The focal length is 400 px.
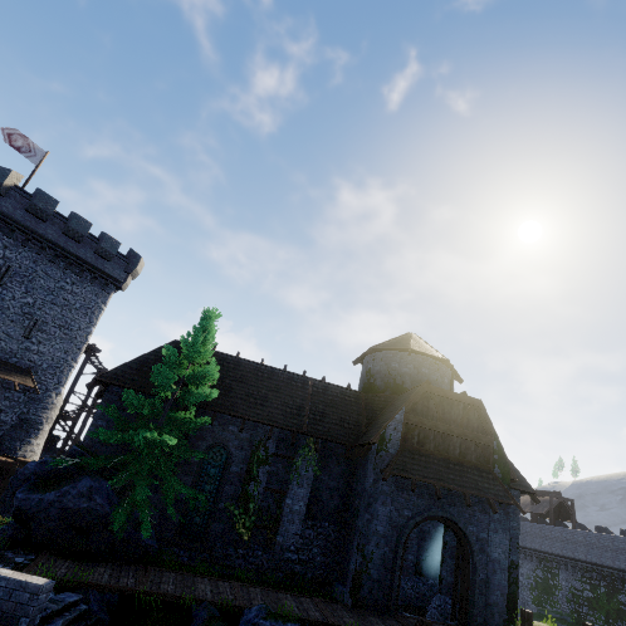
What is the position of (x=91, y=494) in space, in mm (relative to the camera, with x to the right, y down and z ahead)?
(-7218, 6011, 13689)

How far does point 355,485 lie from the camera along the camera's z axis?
18.8 metres

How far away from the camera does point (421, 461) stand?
54.6ft

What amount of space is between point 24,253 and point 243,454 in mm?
22812

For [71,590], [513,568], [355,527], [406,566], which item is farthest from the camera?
[406,566]

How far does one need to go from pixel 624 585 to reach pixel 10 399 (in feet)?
164

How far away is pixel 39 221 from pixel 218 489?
23961 mm

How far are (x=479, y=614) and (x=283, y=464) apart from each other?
386 inches

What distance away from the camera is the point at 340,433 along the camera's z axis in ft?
64.0

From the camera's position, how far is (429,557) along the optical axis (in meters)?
23.4

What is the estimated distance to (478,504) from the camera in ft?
54.8

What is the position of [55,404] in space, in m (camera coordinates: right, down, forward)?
(-18.57, 6.74, 30.61)

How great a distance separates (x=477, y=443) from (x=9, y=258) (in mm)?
31640

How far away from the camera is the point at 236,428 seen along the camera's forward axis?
746 inches

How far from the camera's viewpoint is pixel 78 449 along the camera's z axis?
14909 mm

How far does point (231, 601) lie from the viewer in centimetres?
1177

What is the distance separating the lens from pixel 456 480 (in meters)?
16.4

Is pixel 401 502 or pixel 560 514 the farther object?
pixel 560 514

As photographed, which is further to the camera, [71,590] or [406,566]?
[406,566]

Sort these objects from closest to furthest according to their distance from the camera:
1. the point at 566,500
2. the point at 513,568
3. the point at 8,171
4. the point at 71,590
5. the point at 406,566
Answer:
the point at 71,590 → the point at 513,568 → the point at 406,566 → the point at 8,171 → the point at 566,500

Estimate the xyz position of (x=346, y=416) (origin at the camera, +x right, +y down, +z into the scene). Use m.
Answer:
(1.78, 5.38, 20.48)

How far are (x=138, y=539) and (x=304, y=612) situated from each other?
239 inches

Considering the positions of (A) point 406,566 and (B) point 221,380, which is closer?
(B) point 221,380
